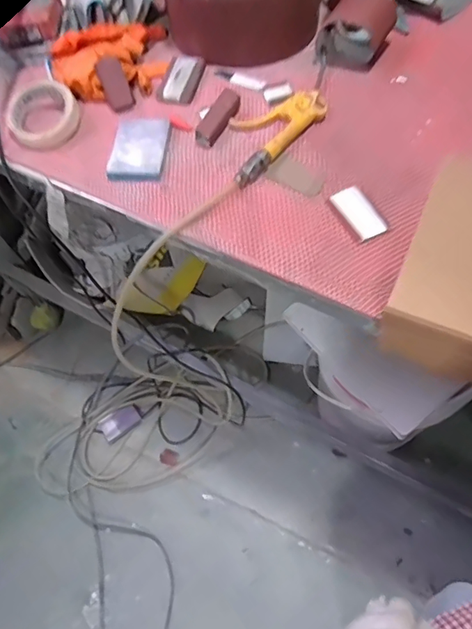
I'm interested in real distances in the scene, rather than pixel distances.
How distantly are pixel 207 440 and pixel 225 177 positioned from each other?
751 mm

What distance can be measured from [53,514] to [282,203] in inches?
41.23

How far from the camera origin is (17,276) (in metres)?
1.22

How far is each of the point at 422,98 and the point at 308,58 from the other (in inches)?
6.58

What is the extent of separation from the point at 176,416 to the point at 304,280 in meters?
0.79

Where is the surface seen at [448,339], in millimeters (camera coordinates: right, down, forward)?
(187, 22, 419)

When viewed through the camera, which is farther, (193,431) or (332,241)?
(193,431)

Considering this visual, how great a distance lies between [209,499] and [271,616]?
0.28 m

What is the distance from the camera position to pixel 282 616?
1.04 metres

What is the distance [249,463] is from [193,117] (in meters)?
0.81

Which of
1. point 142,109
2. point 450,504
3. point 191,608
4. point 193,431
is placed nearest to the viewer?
point 142,109

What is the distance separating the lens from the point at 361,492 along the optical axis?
1132 mm

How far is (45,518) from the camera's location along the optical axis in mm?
1213

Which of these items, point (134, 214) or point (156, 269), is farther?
point (156, 269)

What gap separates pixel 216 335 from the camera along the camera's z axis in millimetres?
1331

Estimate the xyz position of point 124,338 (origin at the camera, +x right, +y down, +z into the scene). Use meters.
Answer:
(-0.270, 0.058, 1.160)

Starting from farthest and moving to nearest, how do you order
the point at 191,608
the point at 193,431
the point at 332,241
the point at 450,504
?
the point at 193,431, the point at 191,608, the point at 450,504, the point at 332,241

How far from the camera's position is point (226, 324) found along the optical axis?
4.396ft

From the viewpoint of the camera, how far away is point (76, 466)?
1.18 metres

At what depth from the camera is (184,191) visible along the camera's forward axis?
595 mm

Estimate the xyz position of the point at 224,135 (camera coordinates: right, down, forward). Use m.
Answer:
(-0.015, -0.232, 0.619)

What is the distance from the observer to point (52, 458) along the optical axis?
1.19m

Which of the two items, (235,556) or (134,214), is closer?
(134,214)
